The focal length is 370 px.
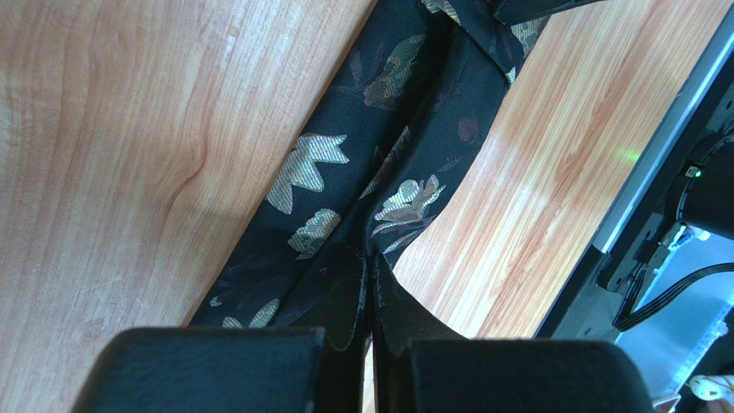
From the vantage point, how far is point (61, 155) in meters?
0.090

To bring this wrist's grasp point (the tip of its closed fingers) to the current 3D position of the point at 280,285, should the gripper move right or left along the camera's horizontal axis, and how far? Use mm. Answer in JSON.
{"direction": "left", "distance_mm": 32}

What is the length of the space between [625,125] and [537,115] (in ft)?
0.281

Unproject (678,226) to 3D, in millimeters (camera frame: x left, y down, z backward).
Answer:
(-233, 13, -281)

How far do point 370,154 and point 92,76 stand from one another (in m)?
0.079

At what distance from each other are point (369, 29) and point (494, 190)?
101 mm

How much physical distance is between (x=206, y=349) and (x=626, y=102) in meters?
0.248

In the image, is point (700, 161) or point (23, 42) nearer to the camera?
point (23, 42)

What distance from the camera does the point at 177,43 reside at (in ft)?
0.306

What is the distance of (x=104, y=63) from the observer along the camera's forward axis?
0.088 m

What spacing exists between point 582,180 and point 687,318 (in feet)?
1.378

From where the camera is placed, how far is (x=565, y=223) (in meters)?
0.229

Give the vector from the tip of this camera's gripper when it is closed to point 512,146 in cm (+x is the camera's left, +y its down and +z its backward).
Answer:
(-6.6, -4.9, -2.4)

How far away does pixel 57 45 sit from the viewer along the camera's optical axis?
8.2cm

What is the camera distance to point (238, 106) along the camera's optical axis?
0.107 metres

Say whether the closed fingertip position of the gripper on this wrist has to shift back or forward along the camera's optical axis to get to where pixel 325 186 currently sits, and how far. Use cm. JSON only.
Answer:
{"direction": "back", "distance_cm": 2.4}

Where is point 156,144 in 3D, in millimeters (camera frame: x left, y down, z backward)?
(58, -18, -100)

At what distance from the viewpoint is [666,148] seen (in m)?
0.251

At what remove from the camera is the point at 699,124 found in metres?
0.249

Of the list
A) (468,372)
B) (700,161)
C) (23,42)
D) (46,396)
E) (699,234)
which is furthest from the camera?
(699,234)

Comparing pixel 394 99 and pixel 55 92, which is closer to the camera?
pixel 55 92

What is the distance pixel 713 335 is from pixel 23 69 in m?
0.847

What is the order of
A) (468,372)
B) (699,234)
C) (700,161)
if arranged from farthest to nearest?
(699,234)
(700,161)
(468,372)

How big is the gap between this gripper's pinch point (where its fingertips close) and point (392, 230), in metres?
0.017

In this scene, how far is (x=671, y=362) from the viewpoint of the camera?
20.88 inches

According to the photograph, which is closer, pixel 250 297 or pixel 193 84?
pixel 193 84

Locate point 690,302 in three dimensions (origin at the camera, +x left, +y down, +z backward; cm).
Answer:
(-39.5, 11.5, -45.8)
